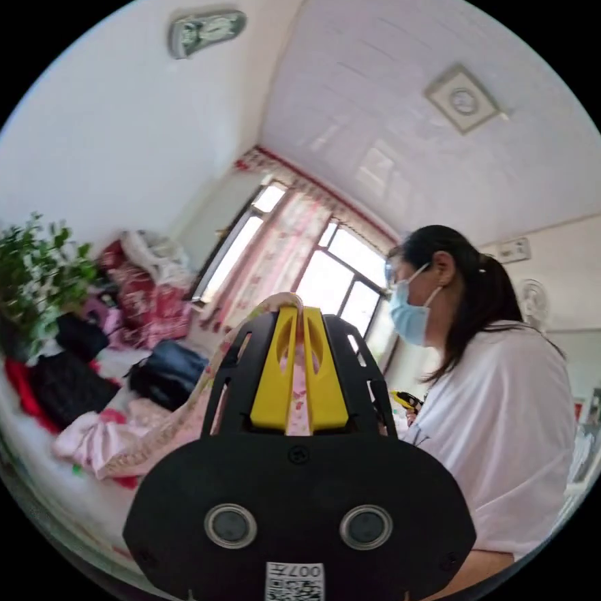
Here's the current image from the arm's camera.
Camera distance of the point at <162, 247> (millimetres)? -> Seen from the camera, the point at <162, 247> lies at a depth of 1667 millimetres.
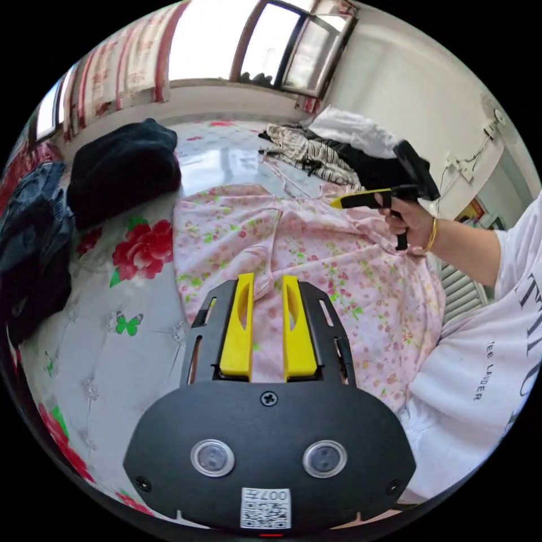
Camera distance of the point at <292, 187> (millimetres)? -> Seen from the camera, the point at <292, 187> lies at a depth of 508 millimetres.
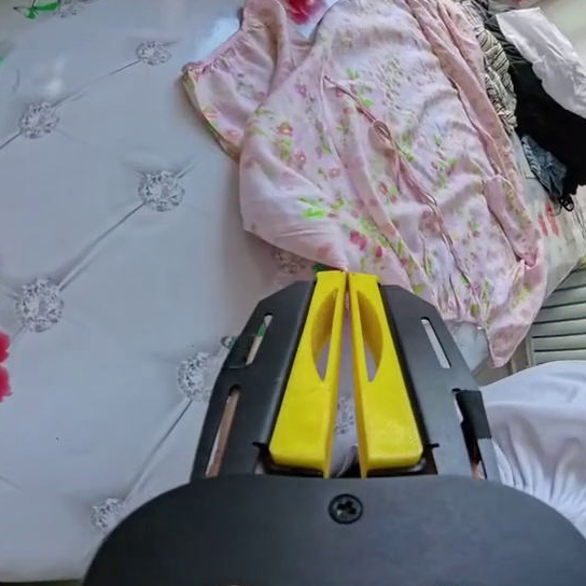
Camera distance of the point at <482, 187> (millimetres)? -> Seen from the camera, the point at <482, 187> lies at a depth of 521 millimetres.
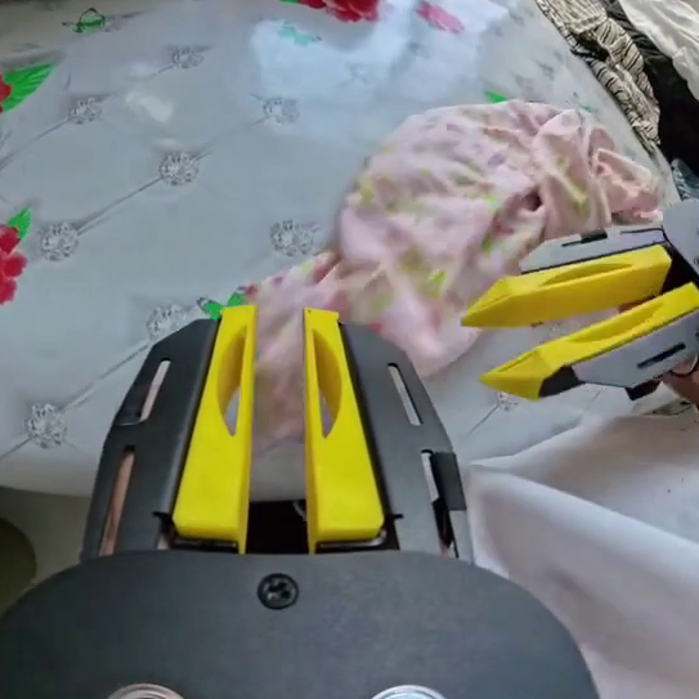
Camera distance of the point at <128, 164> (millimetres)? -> Seen from the camera, the point at <128, 164> lies at a depth of 286 millimetres.
